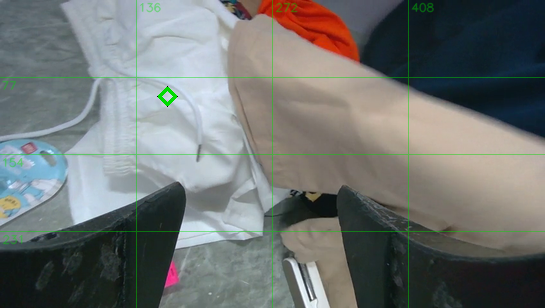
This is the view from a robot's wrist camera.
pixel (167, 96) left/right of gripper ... Left
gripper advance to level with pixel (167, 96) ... 16.7 cm
